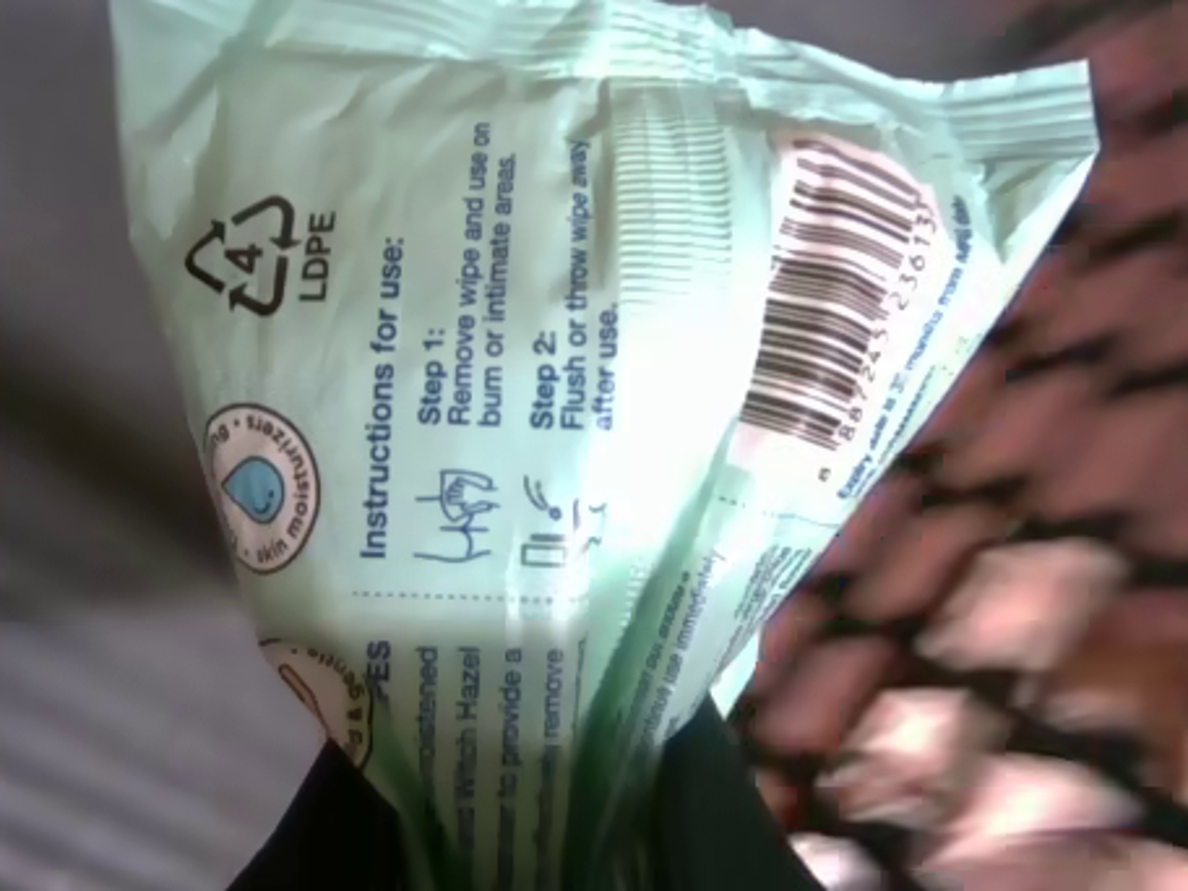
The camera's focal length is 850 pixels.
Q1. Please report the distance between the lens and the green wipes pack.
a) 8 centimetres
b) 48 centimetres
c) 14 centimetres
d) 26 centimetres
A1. a) 8 centimetres

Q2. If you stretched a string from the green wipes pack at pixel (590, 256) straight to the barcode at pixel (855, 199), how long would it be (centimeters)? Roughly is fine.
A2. 3 centimetres

